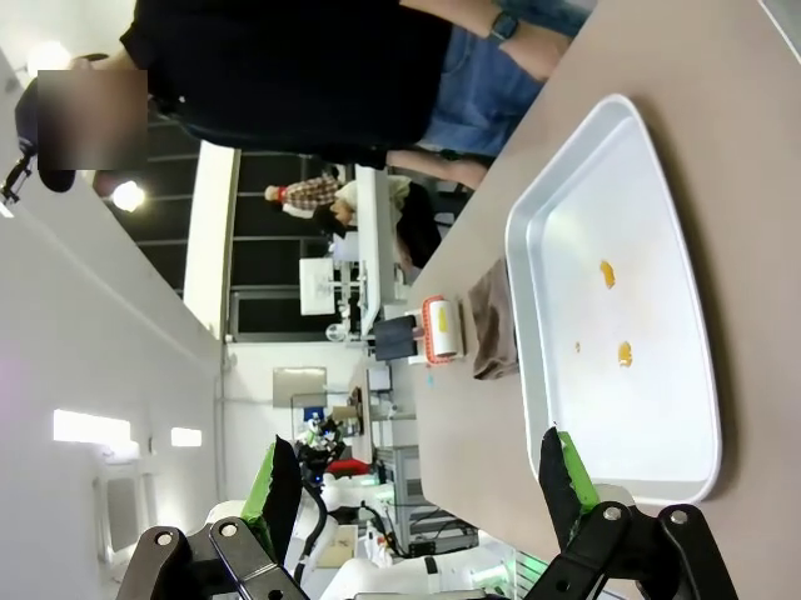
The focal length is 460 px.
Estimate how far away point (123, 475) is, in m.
2.600
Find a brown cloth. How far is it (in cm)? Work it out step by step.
Location: (491, 300)
Edges: (489, 268), (496, 378)
Span in pixels = √((496 - 489)² + (378 - 268)²) = 110 px
Physical span ≈ 17.3 cm
Distance = focal length × physical span / span in pixels = 460 × 17.3 / 110 = 72.3 cm
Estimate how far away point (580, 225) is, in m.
0.465
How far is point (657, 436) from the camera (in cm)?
34.4
